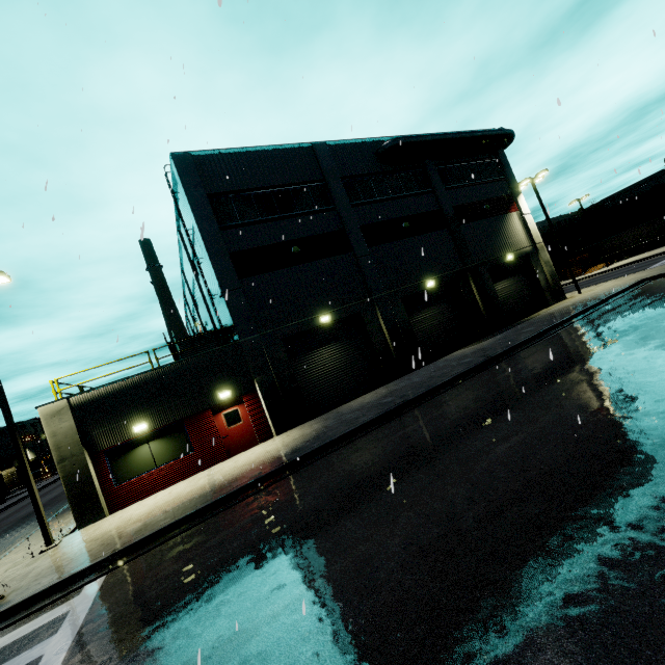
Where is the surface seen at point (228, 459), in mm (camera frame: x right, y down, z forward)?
(-4655, 5673, 14820)

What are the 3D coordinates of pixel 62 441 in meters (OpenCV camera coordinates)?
(-10.38, 4.18, 12.80)

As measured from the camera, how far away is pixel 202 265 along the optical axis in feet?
66.9

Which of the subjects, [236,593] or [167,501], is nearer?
[236,593]

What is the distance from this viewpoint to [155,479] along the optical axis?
1387 centimetres

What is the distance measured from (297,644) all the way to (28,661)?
5539 millimetres

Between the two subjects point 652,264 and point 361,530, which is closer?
point 361,530

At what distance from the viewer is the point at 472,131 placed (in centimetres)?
2430

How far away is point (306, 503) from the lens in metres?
7.82

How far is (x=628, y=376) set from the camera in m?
7.95

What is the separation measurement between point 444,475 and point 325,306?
12.8m

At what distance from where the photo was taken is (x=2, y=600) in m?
8.36

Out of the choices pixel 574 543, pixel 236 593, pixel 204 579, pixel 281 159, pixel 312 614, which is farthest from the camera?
pixel 281 159

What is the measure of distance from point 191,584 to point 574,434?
303 inches

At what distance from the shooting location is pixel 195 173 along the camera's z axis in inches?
664

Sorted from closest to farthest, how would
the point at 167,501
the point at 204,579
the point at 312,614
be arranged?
the point at 312,614, the point at 204,579, the point at 167,501

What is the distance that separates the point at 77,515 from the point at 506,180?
33.4 metres

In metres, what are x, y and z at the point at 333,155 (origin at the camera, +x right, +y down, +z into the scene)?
(0.03, -11.00, 20.64)

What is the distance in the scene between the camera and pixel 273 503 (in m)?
8.56

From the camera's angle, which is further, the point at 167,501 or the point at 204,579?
the point at 167,501

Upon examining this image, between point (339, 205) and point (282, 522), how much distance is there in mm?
17234

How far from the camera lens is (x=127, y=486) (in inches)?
530

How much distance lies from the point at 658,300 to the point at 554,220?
182 feet
